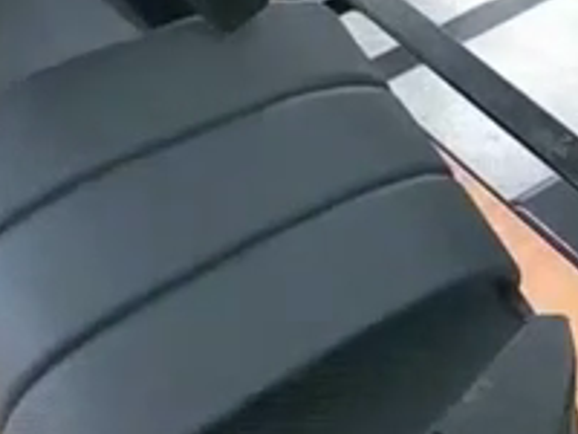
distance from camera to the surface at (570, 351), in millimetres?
90 millimetres
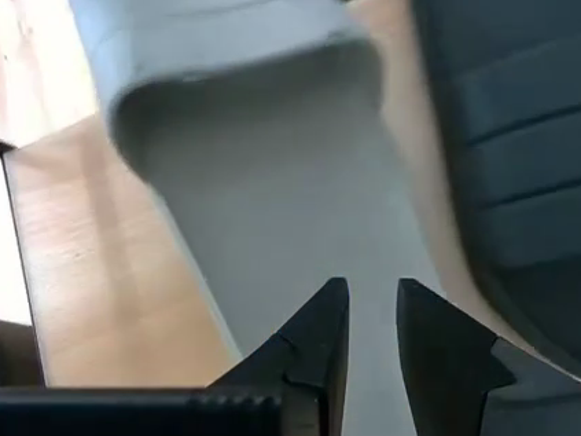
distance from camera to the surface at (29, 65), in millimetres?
475 millimetres
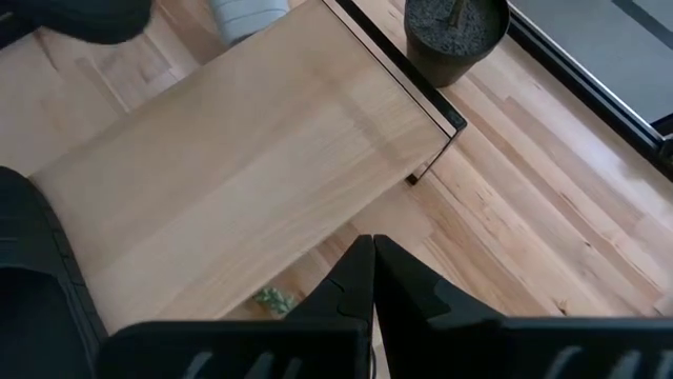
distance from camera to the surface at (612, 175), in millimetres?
452 millimetres
